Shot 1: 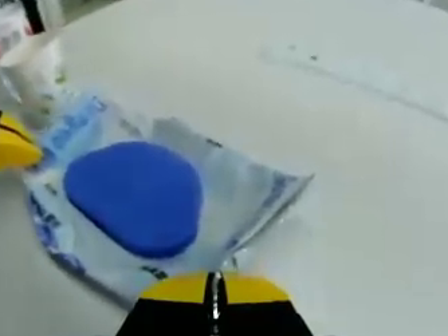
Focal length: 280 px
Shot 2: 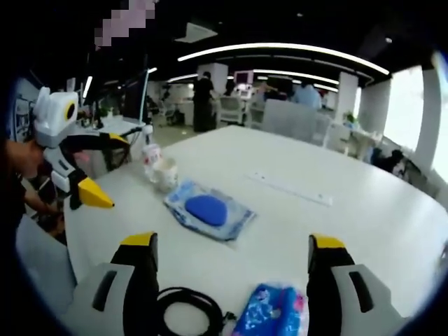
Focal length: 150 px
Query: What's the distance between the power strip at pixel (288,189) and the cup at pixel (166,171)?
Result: 35.4 cm
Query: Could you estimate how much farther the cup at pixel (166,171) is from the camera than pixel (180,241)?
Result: 8.6 cm
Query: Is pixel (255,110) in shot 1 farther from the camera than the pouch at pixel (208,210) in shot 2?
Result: nope
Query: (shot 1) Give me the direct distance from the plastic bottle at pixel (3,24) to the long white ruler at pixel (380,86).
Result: 41.5 cm
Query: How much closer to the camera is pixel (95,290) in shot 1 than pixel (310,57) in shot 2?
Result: 307.7 cm
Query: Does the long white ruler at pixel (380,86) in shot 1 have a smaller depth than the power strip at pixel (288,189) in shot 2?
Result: yep
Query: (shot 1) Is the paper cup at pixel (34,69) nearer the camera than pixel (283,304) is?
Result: nope
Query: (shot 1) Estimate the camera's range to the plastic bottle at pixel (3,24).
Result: 20.8 cm
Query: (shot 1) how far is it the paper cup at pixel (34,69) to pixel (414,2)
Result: 82.8 cm
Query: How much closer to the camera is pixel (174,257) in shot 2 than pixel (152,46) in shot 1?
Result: 12.3 cm
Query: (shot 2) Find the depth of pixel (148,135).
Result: 37.5 cm
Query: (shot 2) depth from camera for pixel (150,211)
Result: 32.6 cm
